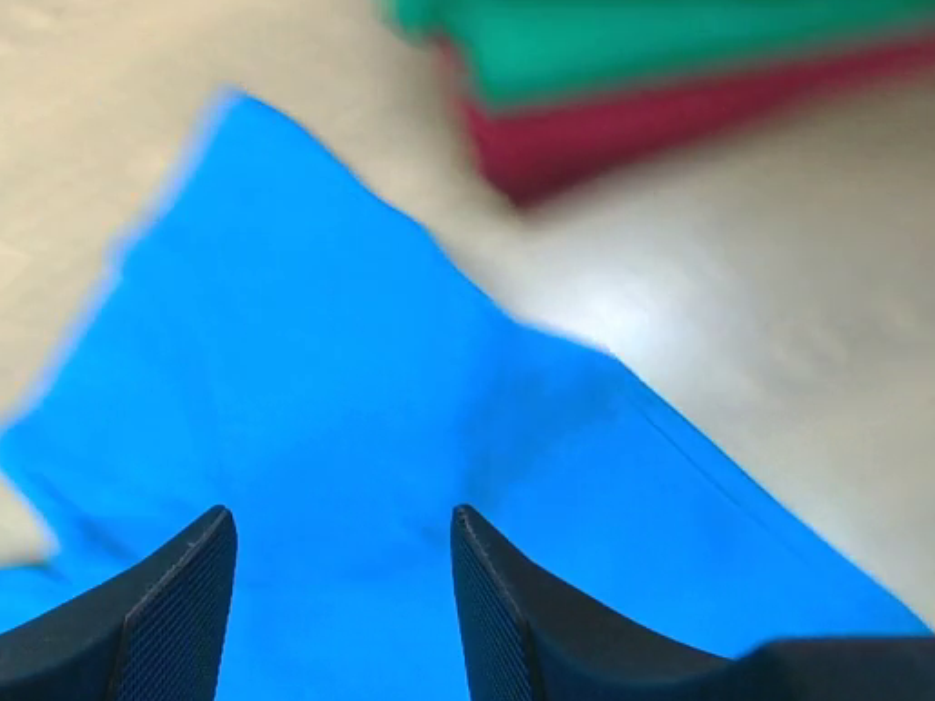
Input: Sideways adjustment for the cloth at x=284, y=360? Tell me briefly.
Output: Best guess: 2.3 cm to the left.
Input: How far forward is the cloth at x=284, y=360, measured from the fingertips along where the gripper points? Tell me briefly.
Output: Looks like 10.2 cm.
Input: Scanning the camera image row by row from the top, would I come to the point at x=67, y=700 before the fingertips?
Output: No.
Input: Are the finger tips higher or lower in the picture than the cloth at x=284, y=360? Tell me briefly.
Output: In the picture, the finger tips appear lower than the cloth at x=284, y=360.
